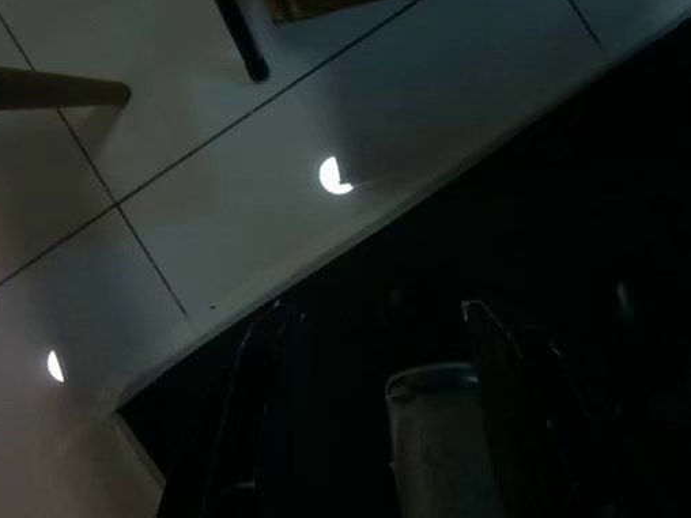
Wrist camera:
depth from camera for pixel 106,212
No need to be exact. Tell me briefly.
Pixel 106,212 sits 70 centimeters from the camera.
depth from camera for pixel 150,61
No need to be exact. Tell me briefly.
Pixel 150,61 sits 67 centimeters from the camera.
depth from camera for pixel 365,265
No need to be exact. Tell me briefly.
Pixel 365,265 sits 69 centimeters from the camera.
depth from camera for pixel 97,259
No need to be exact. Tell me briefly.
Pixel 97,259 sits 71 centimeters from the camera.
depth from camera for pixel 351,87
No need to be exact. Tell me briefly.
Pixel 351,87 sits 67 centimeters from the camera.
depth from camera for pixel 241,215
No need to be exact. Tell me briefly.
Pixel 241,215 sits 69 centimeters from the camera.
Estimate the camera's range to pixel 257,109. No need to be exact. Tell me briefly.
The range from the camera to pixel 257,109 is 68 centimeters.
Compute the norm of the vector from pixel 97,259 to pixel 106,212. No need to be exact. Tell me briefly.
In the real scene, pixel 97,259 and pixel 106,212 are separated by 6 centimeters, point to point.
